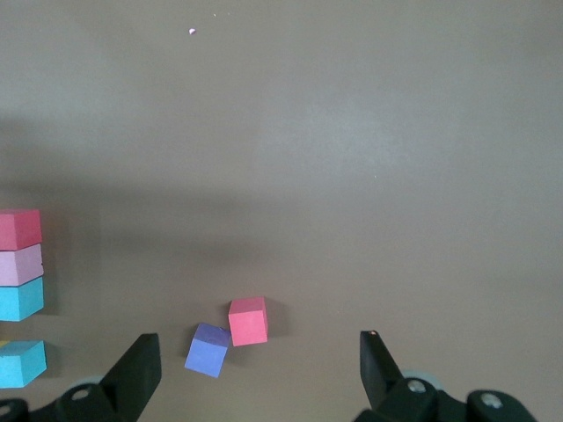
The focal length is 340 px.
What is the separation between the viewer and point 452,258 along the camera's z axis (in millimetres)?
617

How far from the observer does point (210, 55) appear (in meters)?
0.570

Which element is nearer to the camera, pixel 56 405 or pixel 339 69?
pixel 56 405

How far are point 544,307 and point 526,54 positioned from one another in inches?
17.86

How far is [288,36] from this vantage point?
56.4cm

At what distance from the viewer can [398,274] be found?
0.623 m

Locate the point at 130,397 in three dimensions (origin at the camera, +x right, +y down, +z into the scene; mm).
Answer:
(-54, 66, 120)

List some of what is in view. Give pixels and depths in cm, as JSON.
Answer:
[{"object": "purple cube", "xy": [208, 351], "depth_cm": 58.4}, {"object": "red cube", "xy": [249, 320], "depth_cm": 57.4}]

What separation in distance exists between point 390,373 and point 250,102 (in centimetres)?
53.3

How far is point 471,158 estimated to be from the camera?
59.1cm

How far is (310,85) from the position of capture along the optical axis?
57.5 centimetres

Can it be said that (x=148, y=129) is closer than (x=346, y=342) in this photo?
Yes

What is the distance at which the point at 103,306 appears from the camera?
0.635 meters

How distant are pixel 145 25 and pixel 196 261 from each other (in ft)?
1.357

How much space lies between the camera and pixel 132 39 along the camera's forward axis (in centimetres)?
56.7

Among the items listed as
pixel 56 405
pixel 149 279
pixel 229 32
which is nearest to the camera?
pixel 56 405

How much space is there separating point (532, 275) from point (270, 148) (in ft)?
1.748

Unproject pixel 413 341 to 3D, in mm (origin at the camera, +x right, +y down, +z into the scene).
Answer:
(245, 245, 642)
